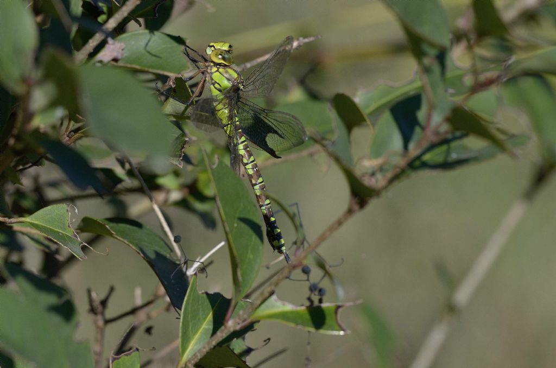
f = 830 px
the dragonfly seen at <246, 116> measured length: 0.082 metres
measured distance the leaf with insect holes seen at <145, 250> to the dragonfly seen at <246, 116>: 0.088 metres
